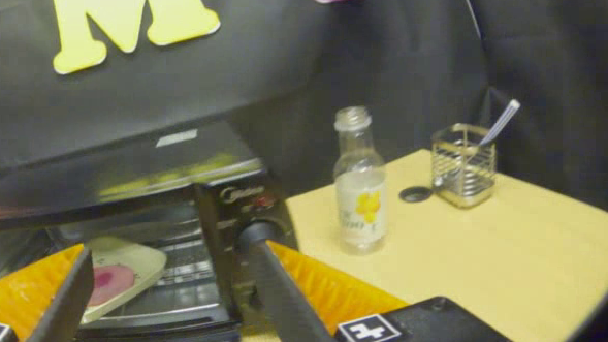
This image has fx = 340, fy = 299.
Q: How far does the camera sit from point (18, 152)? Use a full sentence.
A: In camera coordinates, point (18, 152) has a depth of 49cm.
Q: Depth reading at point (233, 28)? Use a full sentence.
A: Seen from the camera, point (233, 28) lies at a depth of 60cm.
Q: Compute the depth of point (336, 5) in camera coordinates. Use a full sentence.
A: Along the camera's viewing axis, point (336, 5) is 67cm out.
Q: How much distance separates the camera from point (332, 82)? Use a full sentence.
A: The estimated depth of point (332, 82) from the camera is 71cm.
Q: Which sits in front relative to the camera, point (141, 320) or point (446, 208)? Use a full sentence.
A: Looking at point (141, 320) and point (446, 208), what sits nearer the lens is point (141, 320).
